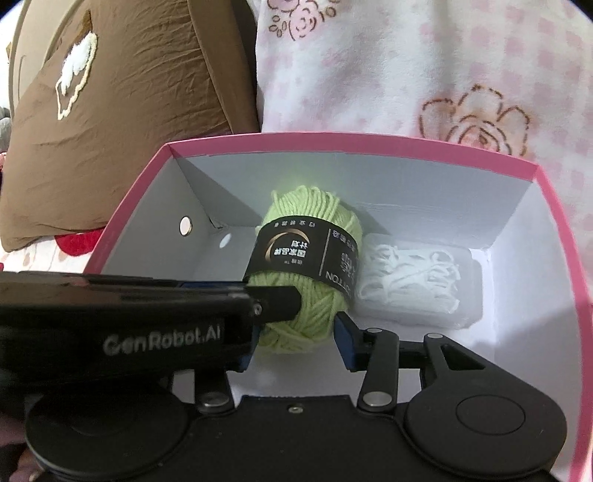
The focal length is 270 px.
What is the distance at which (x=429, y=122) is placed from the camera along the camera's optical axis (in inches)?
6.30

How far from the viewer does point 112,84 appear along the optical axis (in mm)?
191

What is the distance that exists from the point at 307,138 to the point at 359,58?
7.8 cm

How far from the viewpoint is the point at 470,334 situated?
0.595ft

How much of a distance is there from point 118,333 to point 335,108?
0.672ft

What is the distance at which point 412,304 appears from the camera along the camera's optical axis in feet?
0.60

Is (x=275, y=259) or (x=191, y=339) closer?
(x=191, y=339)

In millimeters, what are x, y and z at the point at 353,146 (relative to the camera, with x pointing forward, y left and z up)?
(163, -37, 71)

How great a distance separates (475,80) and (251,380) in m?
0.28

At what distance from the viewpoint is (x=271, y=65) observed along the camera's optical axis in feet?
0.66

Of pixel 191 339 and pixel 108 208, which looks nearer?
pixel 191 339

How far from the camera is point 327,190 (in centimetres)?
20.1

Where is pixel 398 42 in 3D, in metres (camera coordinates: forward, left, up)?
(0.137, -0.072, 0.148)

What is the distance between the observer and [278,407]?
5.5 cm

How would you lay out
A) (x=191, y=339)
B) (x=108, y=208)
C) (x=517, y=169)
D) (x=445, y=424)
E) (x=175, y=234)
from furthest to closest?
1. (x=108, y=208)
2. (x=175, y=234)
3. (x=517, y=169)
4. (x=191, y=339)
5. (x=445, y=424)

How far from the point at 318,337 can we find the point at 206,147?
0.15m

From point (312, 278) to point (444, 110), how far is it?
151 millimetres

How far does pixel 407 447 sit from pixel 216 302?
0.217 feet

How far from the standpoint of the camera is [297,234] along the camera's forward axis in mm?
165

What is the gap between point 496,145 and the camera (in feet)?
0.49

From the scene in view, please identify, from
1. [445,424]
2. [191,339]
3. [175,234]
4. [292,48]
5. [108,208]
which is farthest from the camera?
[108,208]

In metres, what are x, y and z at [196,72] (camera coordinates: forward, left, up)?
(0.196, 0.087, 0.165)

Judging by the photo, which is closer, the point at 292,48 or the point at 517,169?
the point at 517,169
